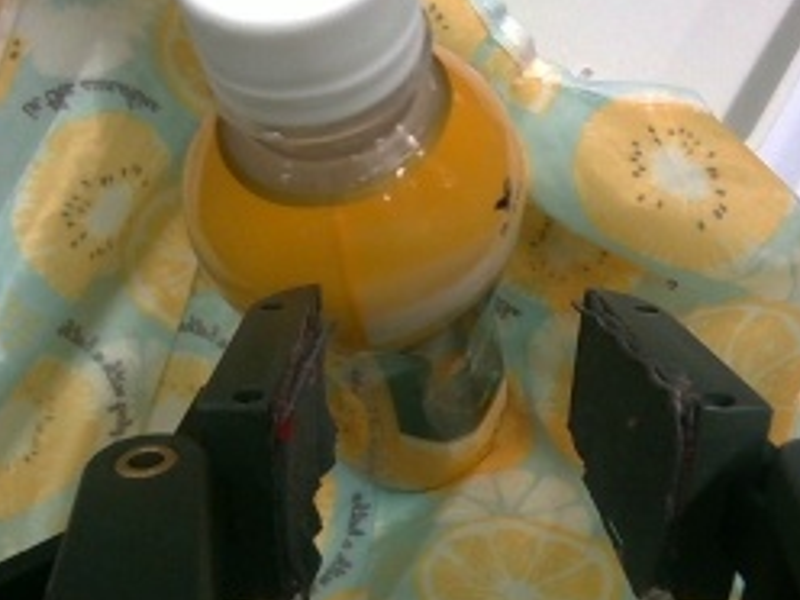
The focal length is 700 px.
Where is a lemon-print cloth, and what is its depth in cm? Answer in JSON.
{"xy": [17, 337], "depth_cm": 16.8}
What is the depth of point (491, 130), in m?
0.11
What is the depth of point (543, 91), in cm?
17.3
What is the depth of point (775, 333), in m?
0.16
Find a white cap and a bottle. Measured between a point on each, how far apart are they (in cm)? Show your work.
White cap: pixel (304, 17), depth: about 8.0 cm
Bottle: pixel (356, 182), depth: about 10.2 cm
Offset across the image: about 1.5 cm
Depth offset = 10.2 - 8.0 = 2.2 cm
Straight-line distance = sqrt(offset across the image^2 + depth offset^2) = sqrt(1.5^2 + 2.2^2) = 2.7 cm
